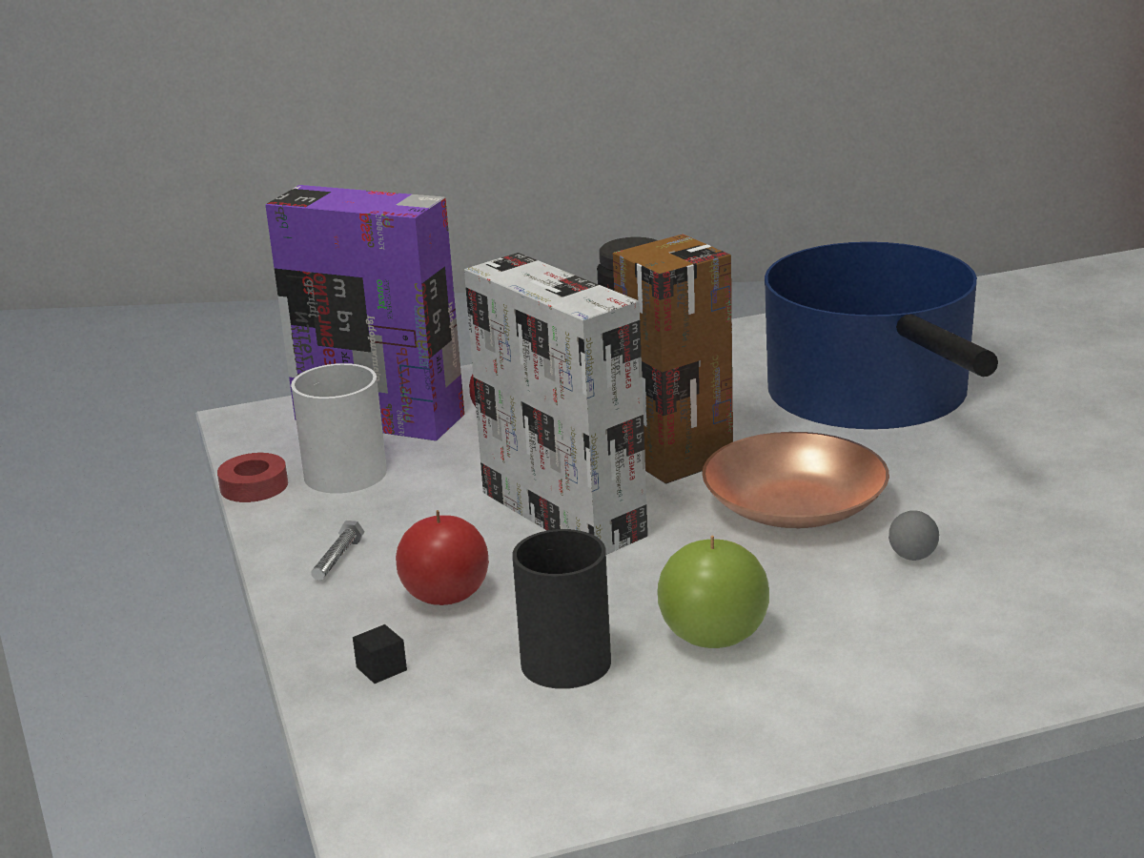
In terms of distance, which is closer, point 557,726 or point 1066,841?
point 557,726

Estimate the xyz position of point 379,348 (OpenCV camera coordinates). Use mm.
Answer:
(-180, -75, 1557)

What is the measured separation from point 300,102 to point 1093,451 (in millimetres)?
2683

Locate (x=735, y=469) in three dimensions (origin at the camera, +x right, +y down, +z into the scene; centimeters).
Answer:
(14.3, 3.6, 145.9)

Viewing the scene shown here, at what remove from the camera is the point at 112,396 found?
140.10 inches

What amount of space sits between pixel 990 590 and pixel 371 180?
110.74 inches

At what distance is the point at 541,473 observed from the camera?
4.548 feet

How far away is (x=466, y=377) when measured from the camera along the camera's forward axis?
5.611ft

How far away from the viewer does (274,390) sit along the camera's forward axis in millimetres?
3541

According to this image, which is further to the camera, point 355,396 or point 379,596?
point 355,396

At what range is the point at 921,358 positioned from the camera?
1525 mm

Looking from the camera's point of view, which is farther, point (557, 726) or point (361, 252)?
point (361, 252)

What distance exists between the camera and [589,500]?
1341 mm

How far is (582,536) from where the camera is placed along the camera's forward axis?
121.1 centimetres

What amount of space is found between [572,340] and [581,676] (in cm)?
26.3

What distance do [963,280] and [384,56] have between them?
7.879ft

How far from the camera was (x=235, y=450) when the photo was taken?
5.191 ft

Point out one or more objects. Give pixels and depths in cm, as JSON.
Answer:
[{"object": "bolt", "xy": [338, 547], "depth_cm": 137.5}]
